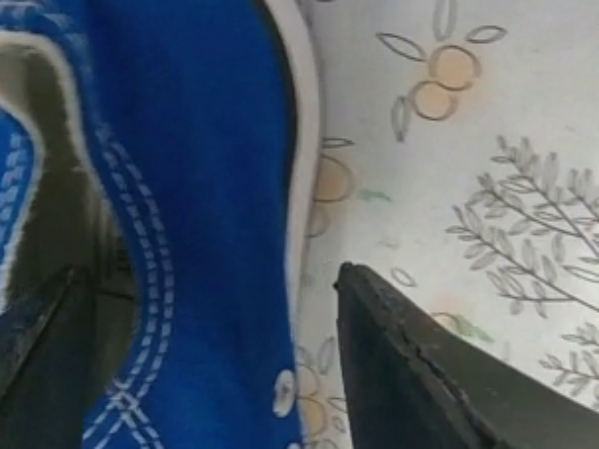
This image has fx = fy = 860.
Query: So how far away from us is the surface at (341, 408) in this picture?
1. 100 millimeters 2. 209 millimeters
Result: 2
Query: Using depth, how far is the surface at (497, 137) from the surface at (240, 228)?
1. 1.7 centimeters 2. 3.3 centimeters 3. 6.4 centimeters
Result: 3
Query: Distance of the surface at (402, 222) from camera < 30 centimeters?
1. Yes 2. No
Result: 1
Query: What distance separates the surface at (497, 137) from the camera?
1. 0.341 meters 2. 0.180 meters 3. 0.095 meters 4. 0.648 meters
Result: 2
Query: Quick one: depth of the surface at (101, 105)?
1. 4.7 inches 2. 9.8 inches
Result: 1
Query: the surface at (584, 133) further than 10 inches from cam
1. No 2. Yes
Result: 1
